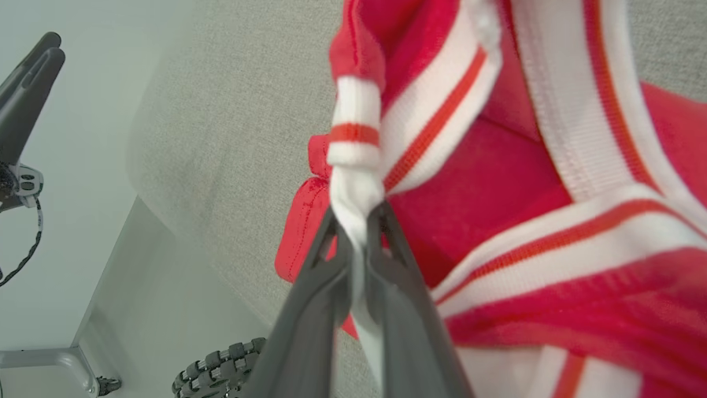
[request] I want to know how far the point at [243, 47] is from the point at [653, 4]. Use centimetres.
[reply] ~36.3 cm
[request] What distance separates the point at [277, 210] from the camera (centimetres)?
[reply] The point at [277, 210] sits about 32.1 cm away.
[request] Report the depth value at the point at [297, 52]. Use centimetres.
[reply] I'd estimate 34.3 cm.
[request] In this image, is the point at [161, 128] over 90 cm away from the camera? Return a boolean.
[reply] false
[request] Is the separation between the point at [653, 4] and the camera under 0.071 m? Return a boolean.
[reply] false
